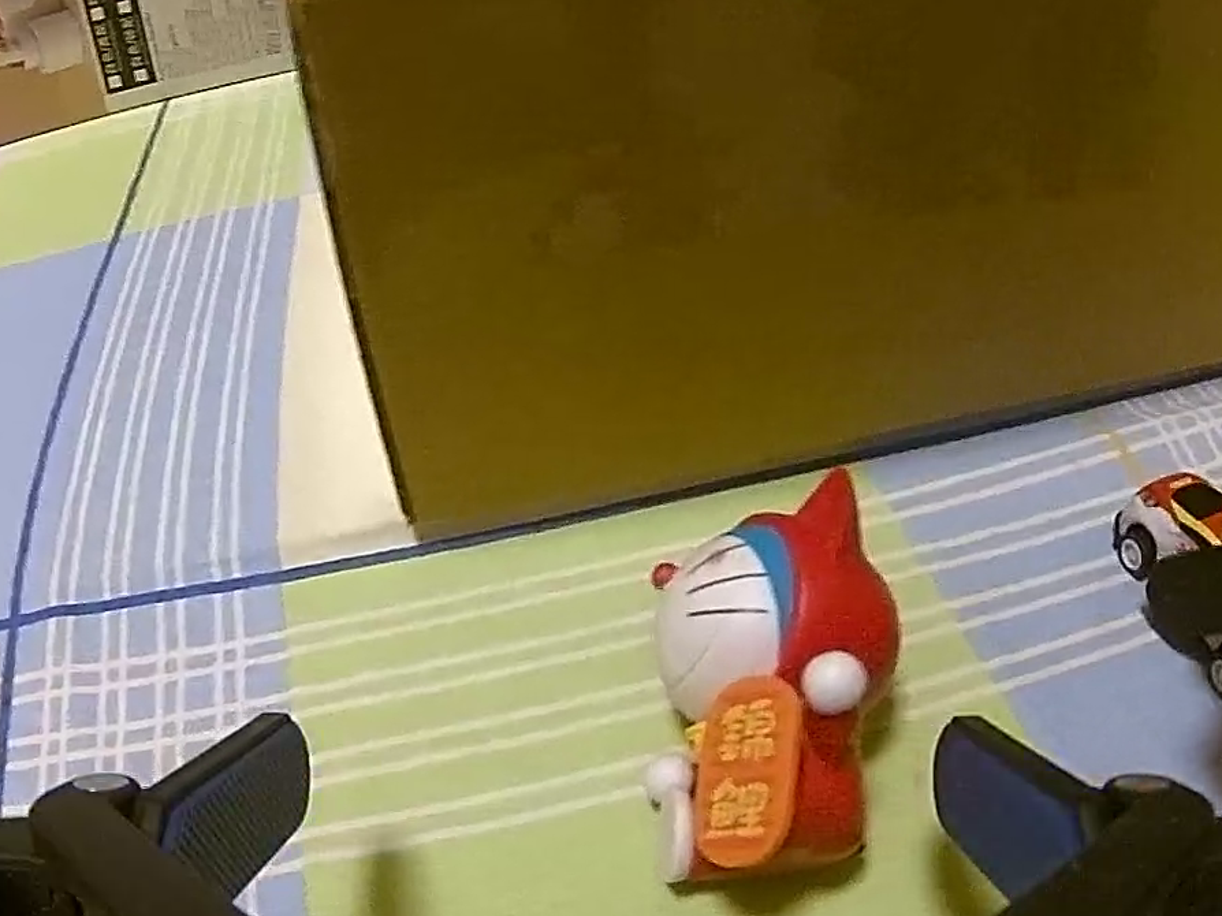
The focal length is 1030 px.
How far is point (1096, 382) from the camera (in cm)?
25.8
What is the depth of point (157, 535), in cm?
23.9
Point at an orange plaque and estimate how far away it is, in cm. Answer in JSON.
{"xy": [755, 725], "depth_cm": 16.0}
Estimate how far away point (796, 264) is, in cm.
20.4
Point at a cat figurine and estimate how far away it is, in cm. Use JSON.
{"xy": [777, 633], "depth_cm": 16.8}
